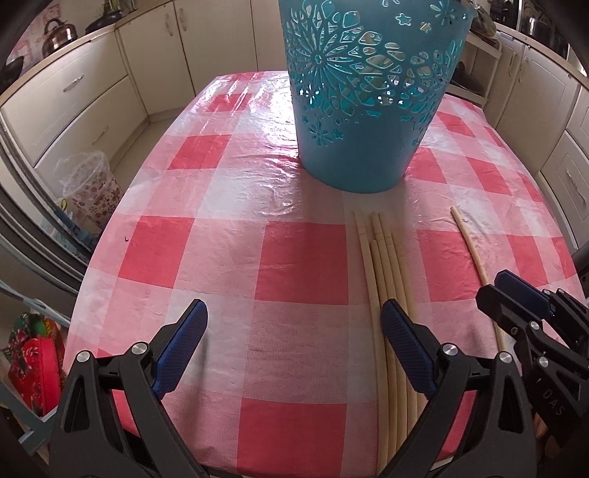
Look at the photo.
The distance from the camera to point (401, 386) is 3.7 in.
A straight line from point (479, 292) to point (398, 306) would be 2.6 in long.
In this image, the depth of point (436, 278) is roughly 5.1 in.
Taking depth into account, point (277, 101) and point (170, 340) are 11.2 in apart.
